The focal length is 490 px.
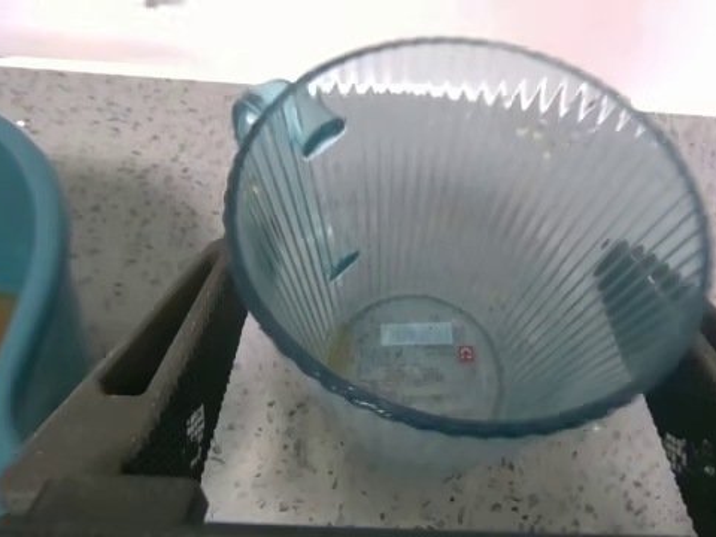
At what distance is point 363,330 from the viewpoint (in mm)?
177

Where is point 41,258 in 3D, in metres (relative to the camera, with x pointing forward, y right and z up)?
(0.107, -0.067, 0.002)

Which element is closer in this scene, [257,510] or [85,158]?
[257,510]

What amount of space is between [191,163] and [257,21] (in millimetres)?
75

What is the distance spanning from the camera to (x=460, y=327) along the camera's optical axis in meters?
0.176

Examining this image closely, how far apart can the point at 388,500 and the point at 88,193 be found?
0.595ft

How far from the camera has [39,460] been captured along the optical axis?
6.9 cm

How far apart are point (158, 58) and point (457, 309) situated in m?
0.201

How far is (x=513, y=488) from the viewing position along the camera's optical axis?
0.513ft

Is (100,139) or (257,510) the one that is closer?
(257,510)

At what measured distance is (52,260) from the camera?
0.108m

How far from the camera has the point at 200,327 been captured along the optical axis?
0.092m

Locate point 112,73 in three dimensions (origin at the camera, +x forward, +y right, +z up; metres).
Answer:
(0.263, -0.128, 0.102)

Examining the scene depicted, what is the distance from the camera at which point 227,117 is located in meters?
0.246

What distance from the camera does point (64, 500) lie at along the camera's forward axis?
0.063 m

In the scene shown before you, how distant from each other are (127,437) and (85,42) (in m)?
0.251

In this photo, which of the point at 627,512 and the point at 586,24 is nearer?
the point at 627,512

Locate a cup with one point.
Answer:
(422, 269)
